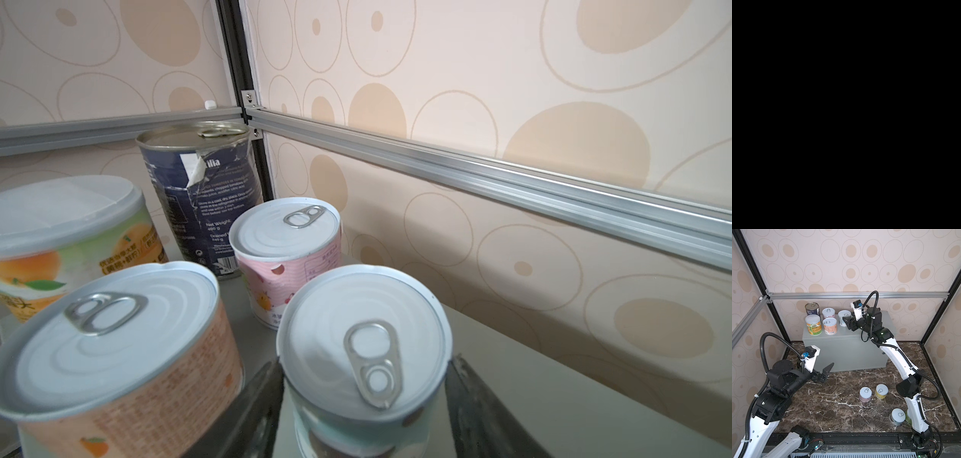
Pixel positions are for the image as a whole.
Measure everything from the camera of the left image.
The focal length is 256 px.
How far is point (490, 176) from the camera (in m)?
0.245
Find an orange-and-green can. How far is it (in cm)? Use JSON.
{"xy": [68, 222], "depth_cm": 12.6}
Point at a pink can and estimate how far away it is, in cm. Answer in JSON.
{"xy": [284, 237], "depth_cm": 16.9}
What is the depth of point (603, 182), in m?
0.203
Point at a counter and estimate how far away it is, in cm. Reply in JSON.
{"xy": [556, 380], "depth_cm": 15.5}
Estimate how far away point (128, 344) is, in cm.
10.1
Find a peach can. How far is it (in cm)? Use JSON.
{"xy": [119, 337], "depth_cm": 10.4}
